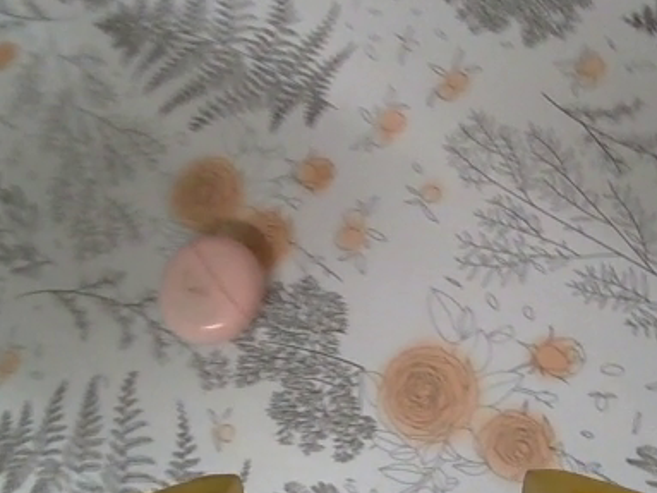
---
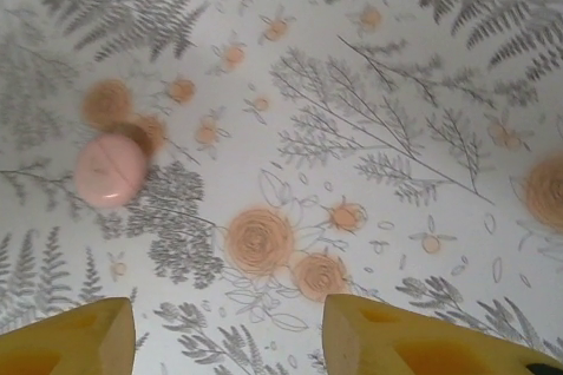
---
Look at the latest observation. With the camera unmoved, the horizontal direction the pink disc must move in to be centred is right.
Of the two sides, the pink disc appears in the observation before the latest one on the left.
